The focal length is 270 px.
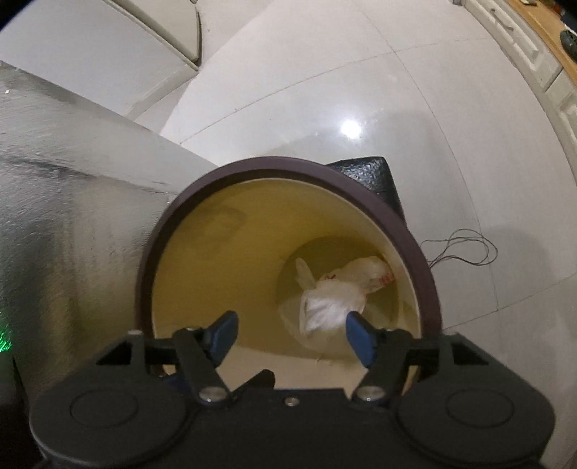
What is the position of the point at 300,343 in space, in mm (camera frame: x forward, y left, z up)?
(380, -9, -135)

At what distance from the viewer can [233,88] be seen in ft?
2.555

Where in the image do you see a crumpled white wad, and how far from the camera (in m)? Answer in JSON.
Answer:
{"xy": [324, 310], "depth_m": 0.369}

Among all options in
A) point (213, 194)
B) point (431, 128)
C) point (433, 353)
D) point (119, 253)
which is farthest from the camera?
point (431, 128)

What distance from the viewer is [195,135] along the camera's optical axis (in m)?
0.821

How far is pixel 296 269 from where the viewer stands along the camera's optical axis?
40.7cm

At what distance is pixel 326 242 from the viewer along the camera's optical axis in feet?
1.312

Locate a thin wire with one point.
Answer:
(465, 249)

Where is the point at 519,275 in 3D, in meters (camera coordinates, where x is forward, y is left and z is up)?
(0.499, -0.570, -0.059)

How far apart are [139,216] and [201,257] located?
6.10 inches

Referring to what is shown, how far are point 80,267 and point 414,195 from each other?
0.666 metres

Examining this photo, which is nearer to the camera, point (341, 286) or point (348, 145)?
point (341, 286)

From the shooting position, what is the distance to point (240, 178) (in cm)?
19.0

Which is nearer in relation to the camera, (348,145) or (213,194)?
(213,194)

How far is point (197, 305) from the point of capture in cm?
27.5

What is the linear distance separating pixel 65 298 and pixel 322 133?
679 mm

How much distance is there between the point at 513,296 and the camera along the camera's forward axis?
0.504m

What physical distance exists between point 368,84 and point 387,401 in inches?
31.31

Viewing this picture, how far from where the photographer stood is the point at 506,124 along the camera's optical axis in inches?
19.84
